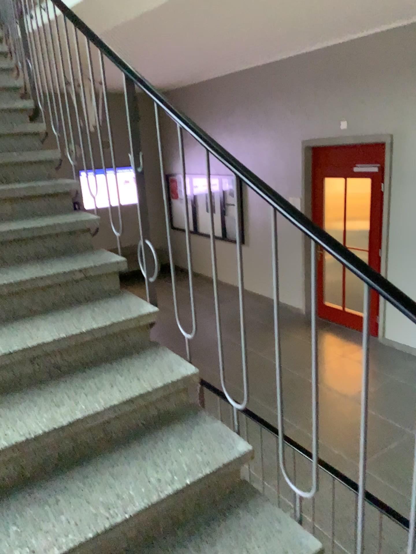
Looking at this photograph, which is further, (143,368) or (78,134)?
(78,134)

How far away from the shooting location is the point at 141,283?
7.02ft

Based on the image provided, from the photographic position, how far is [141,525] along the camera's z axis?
4.27ft

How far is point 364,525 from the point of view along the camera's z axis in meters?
2.79

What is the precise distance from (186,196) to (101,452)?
90cm

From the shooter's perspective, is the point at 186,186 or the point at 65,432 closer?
the point at 65,432

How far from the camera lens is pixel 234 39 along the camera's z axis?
4.60 metres

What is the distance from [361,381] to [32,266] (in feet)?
5.02

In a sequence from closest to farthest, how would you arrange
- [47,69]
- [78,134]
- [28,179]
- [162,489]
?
[162,489] → [78,134] → [28,179] → [47,69]

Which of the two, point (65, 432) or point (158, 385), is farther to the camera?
point (158, 385)

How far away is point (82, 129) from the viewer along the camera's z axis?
91.9 inches

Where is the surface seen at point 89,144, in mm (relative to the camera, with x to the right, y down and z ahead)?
(-590, -629, 2295)

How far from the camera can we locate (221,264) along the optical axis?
150 centimetres

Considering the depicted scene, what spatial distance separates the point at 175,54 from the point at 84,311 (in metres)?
3.77

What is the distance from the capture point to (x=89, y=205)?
6.84 ft

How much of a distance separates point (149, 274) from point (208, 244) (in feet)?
1.62

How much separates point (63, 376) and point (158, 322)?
462mm

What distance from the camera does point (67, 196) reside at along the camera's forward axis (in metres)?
2.44

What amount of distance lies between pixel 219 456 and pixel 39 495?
55cm

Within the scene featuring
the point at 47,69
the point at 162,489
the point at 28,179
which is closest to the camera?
the point at 162,489

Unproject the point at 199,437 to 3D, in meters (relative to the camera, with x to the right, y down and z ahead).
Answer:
(-0.03, 0.57, 1.56)

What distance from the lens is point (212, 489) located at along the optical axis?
1.46 metres

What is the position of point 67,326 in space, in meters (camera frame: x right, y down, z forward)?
(-0.54, 0.21, 1.76)
